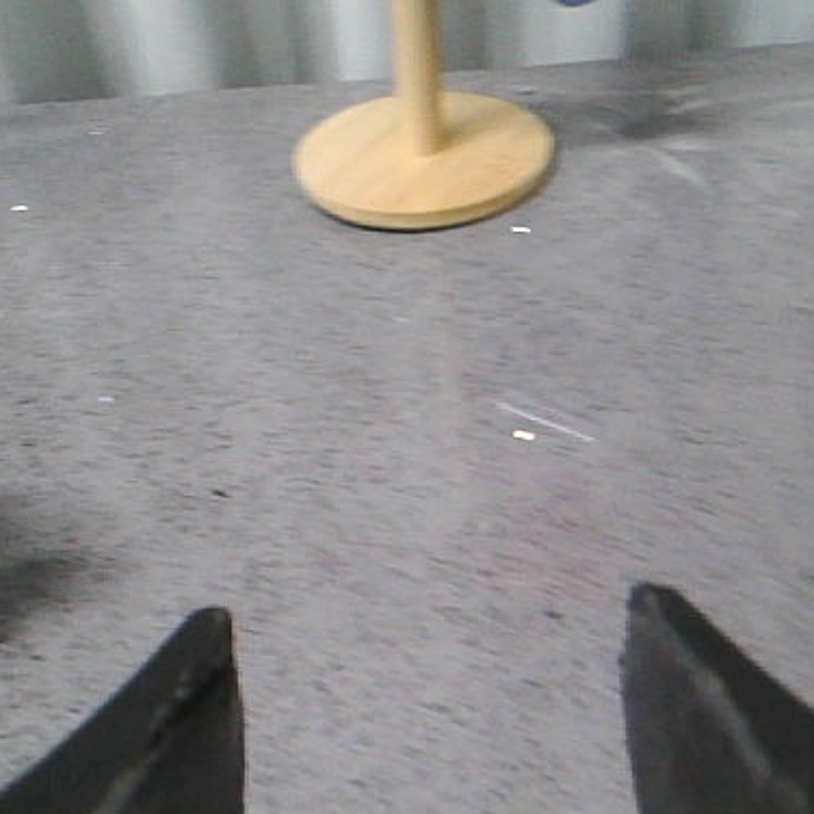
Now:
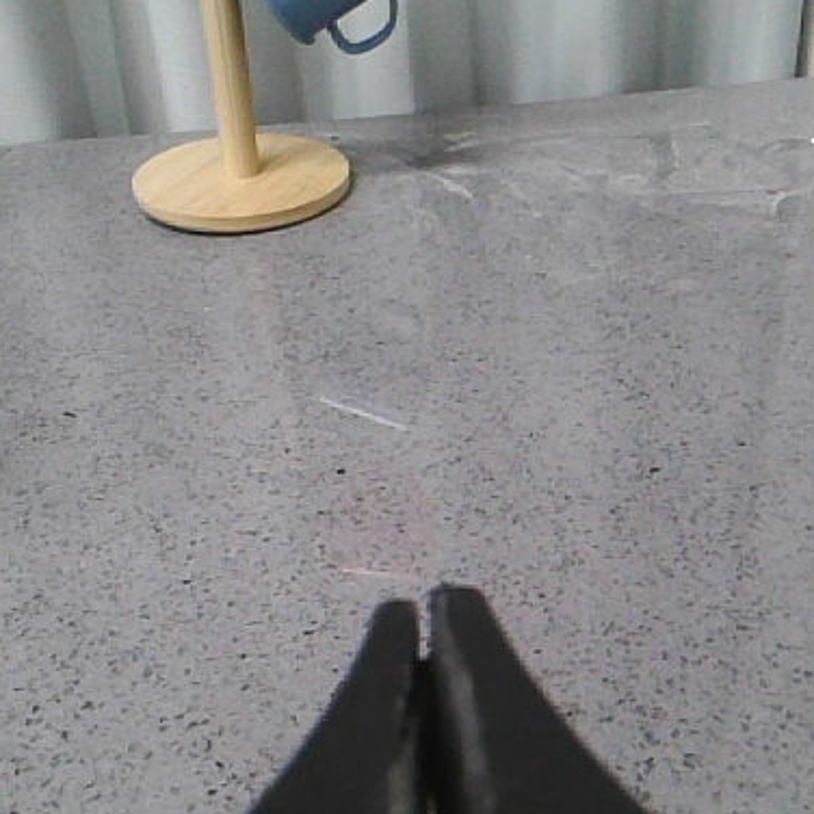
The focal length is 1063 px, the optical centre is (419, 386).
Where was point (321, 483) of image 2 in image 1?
[531, 637]
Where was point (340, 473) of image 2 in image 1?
[556, 621]
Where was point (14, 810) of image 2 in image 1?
out of view
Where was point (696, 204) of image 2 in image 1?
out of view
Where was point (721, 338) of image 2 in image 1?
out of view
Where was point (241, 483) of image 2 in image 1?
[428, 626]
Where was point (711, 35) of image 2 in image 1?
out of view
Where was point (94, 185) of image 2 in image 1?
[251, 153]
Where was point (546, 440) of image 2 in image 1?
out of view
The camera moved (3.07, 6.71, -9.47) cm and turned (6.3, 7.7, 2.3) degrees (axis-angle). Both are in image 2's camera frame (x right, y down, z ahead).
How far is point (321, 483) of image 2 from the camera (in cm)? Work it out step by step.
In image 1: (531, 637)
Lens distortion: small
Corrected for the turn = (531, 637) rotated by (-6.3, -7.7, -2.3) degrees = (402, 760)
Shift in y = 760 − 483 = 277 px
Pixels from centre = 760 − 386 = 374 px
Depth = (focal length × move down − pixels from centre × move ahead) ÷ shift = (1063 × 6.71 − 374 × (-9.47)) ÷ 277 = (7132.73 − (-3541.78)) ÷ 277 = 10674.51 ÷ 277 = 38.5 cm
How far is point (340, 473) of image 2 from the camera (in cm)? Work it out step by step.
In image 1: (556, 621)
Lens distortion: small
Corrected for the turn = (556, 621) rotated by (-6.3, -7.7, -2.3) degrees = (426, 742)
Shift in y = 742 − 473 = 269 px
Pixels from centre = 742 − 386 = 356 px
Depth = (focal length × move down − pixels from centre × move ahead) ÷ shift = (1063 × 6.71 − 356 × (-9.47)) ÷ 269 = (7132.73 − (-3371.32)) ÷ 269 = 10504.05 ÷ 269 = 39.0 cm
